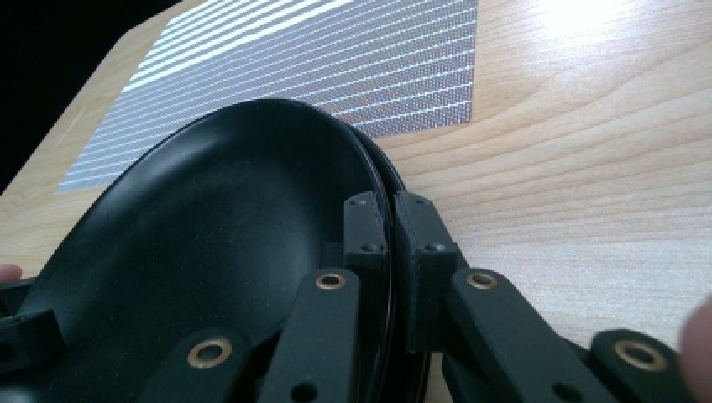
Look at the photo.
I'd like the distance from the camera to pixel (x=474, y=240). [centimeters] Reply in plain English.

Pixel (x=474, y=240) sits 14 cm from the camera.

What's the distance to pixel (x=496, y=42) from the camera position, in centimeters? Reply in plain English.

Seen from the camera, pixel (x=496, y=42) lies at a depth of 19 cm.

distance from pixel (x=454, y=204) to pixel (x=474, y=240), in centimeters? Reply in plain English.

Pixel (x=474, y=240) lies at a distance from pixel (x=454, y=204) of about 2 cm.

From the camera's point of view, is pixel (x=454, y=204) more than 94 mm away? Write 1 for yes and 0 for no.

1

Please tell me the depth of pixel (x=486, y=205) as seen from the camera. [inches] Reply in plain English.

Measured from the camera, pixel (x=486, y=205) is 6 in away.

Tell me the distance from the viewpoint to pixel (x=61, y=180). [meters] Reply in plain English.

Pixel (x=61, y=180) lies at roughly 0.41 m from the camera.

